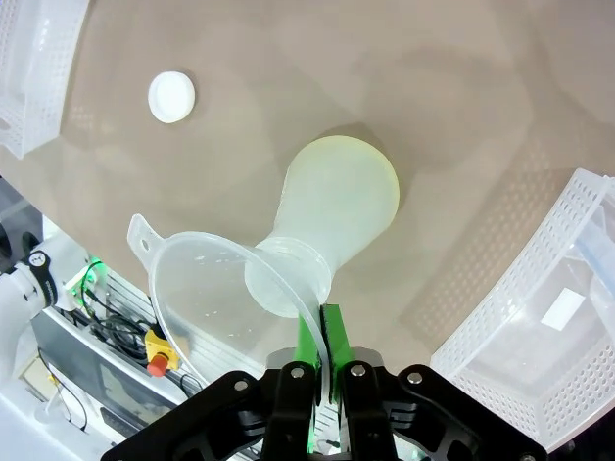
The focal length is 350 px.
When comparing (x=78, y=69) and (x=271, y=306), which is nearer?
(x=271, y=306)

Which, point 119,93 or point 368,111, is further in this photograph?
point 119,93

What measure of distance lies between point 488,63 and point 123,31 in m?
0.372

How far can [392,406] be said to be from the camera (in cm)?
9.5

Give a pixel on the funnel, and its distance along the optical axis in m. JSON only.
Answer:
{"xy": [211, 287], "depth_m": 0.168}

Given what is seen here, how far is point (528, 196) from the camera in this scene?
11.08 inches

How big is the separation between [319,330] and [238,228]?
27.1 centimetres

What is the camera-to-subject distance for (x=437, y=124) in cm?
28.2

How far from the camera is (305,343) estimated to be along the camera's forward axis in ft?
0.396

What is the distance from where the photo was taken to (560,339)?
32.6 centimetres

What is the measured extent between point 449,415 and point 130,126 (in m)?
0.411

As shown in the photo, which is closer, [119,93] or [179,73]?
[179,73]

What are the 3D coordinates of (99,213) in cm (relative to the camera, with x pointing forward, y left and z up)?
(43.9, 29.2, 2.5)

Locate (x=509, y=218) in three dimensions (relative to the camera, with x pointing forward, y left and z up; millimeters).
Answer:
(296, -189, 12)

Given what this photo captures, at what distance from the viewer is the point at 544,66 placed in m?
0.231

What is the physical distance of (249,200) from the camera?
36.3 cm

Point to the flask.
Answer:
(344, 201)

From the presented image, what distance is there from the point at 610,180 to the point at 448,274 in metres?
0.187

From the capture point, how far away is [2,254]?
7.547 feet
